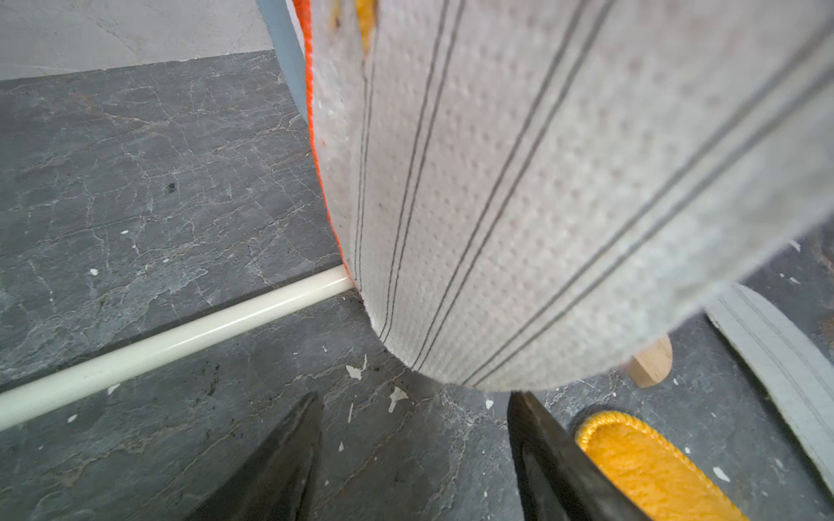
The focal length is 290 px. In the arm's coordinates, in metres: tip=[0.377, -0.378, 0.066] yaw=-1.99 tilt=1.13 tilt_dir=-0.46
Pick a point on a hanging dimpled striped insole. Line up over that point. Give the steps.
Hanging dimpled striped insole: at (541, 181)
Going straight down, the gripper lands at: (408, 435)
Offset right in the picture ≈ 0.012 m
Offset up in the picture ≈ 0.015 m
Picture right, in the arm's axes = (cos(yaw), sin(yaw)) = (cos(-1.99), sin(-1.99)) = (-0.407, -0.913)
Picture up, in the arm's axes = (-sin(yaw), cos(yaw)) = (0.913, -0.407)
Move = offset right × picture right + offset up × picture up = 0.012 × (-0.407, -0.913) + 0.015 × (0.913, -0.407) = (0.009, -0.017) m
Goal = tip + move = (0.377, -0.378) + (0.009, -0.017) = (0.386, -0.395) m
Length of the move = √(0.009² + (-0.017)²) = 0.019 m
Already lined up (within 0.02 m)? 0.019 < 0.02, so yes
